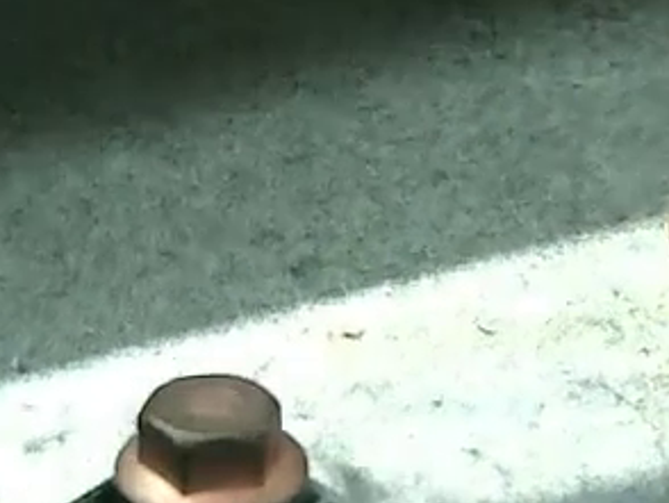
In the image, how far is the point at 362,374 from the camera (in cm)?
32.2

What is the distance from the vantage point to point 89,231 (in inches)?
13.78

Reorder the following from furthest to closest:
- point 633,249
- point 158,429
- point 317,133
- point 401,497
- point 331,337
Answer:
point 317,133
point 633,249
point 331,337
point 401,497
point 158,429

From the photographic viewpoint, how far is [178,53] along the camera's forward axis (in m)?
0.398

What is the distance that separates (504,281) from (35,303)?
15.5 centimetres

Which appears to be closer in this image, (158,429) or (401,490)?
(158,429)

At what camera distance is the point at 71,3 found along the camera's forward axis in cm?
41.2

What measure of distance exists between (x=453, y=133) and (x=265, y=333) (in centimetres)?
10.7

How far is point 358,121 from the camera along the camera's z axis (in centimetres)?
38.1

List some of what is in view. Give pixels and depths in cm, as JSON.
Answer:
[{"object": "copper bolt", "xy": [212, 444], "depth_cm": 11.0}]

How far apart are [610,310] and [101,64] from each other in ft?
0.680

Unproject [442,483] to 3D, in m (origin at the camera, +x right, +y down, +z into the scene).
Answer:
(0.032, 0.068, 0.302)

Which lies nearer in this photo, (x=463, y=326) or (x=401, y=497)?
(x=401, y=497)

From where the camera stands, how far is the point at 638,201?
36.4 cm

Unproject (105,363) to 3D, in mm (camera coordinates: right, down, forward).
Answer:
(-73, 35, 321)

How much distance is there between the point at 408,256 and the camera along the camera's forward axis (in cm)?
34.8

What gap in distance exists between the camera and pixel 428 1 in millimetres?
418

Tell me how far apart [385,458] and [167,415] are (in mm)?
201
